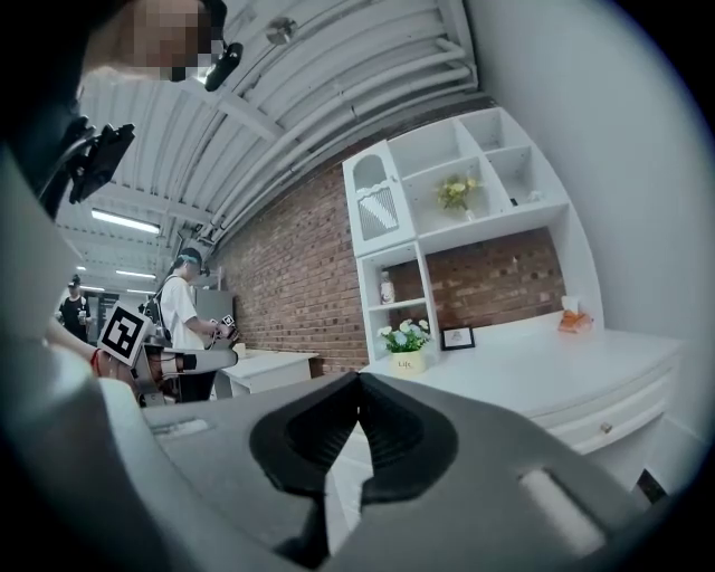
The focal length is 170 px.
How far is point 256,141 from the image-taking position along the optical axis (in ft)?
4.446

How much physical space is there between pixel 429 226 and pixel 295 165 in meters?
1.482

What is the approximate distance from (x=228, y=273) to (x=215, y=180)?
139.2cm

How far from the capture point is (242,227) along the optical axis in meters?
2.206

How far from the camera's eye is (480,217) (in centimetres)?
70.4

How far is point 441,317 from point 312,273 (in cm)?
102.0

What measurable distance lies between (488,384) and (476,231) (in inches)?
24.08

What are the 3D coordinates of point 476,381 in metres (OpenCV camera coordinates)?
(0.318, 0.257, 0.366)

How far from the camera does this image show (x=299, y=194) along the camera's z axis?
1.594 m

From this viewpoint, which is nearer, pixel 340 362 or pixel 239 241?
pixel 340 362

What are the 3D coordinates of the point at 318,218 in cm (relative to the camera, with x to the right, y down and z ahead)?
(-34.6, -59.8, 140.4)

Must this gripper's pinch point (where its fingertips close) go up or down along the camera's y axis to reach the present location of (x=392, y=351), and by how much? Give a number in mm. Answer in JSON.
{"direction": "down", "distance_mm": 174}

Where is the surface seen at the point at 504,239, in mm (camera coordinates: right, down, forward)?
(796, -255, 735)

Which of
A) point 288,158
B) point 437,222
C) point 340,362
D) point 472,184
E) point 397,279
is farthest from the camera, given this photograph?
point 288,158

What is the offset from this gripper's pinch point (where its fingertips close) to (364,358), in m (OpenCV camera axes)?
(0.049, 0.422, 0.963)

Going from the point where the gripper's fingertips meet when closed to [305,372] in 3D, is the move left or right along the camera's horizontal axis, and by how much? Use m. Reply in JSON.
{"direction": "left", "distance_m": 0.367}

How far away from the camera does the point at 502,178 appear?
2.166 feet

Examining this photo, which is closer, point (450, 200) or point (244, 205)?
point (450, 200)

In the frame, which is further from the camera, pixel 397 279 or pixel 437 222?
pixel 397 279

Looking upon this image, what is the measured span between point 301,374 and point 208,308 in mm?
1594

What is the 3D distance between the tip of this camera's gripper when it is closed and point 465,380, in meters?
0.466

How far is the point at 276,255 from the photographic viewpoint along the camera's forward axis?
164.8 centimetres

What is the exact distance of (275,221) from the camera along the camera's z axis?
1.747m

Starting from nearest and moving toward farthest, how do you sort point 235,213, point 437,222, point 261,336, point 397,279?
point 437,222
point 397,279
point 261,336
point 235,213

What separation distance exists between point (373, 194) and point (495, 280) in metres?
0.778

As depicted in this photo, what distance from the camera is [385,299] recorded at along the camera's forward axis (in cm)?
85.5

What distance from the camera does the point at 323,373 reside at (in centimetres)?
121.7
